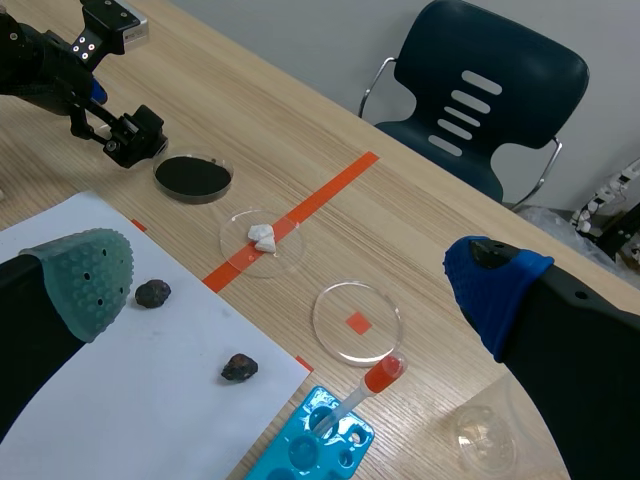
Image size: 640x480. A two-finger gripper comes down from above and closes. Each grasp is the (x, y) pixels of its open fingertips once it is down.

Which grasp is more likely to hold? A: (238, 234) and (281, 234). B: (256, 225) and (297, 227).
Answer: A

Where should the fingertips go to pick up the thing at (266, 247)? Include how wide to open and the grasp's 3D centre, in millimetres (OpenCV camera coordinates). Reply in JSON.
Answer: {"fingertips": [[238, 236], [285, 245]], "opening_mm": 50, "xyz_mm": [-68, 3, 414]}

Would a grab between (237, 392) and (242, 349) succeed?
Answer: Yes

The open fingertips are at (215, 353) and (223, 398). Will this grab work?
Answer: No

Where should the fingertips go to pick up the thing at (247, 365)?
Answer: [[237, 394], [242, 348]]

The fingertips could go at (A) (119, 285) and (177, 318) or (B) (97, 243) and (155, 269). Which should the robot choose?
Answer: A

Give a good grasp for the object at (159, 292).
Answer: [[145, 279], [163, 315]]

